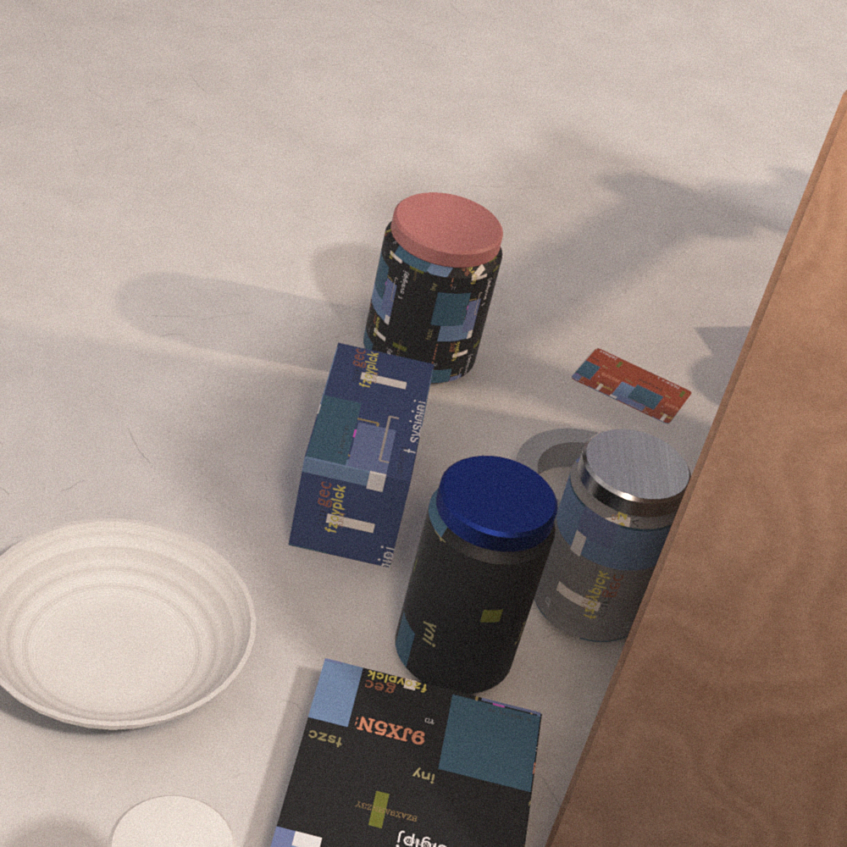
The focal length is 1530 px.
the jar seen at [611, 533] distance from the box seen at [361, 456] (metres) ... 0.165
the jar seen at [611, 533] camera range (metres) ... 0.922
the box seen at [361, 456]/the point at [141, 45] farther from lens ... point at [141, 45]
